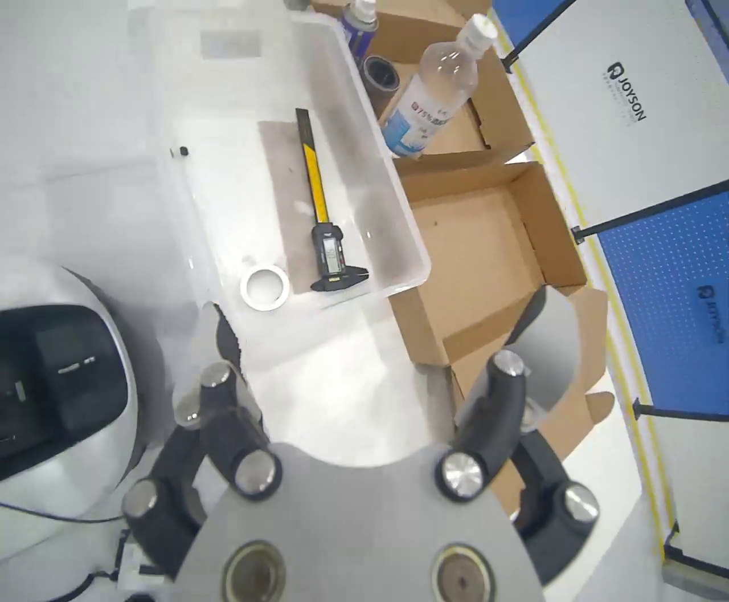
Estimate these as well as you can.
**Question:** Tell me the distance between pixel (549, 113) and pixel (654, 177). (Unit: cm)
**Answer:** 87.8 centimeters.

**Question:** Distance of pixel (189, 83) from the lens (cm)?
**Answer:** 27.3 centimeters.

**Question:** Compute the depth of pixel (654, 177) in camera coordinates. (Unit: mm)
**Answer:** 1604 millimeters.

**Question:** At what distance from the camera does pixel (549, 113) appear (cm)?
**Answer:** 201.8 centimeters.

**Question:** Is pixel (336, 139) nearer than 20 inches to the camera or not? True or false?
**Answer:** True.

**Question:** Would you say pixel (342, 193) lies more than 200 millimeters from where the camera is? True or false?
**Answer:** True.

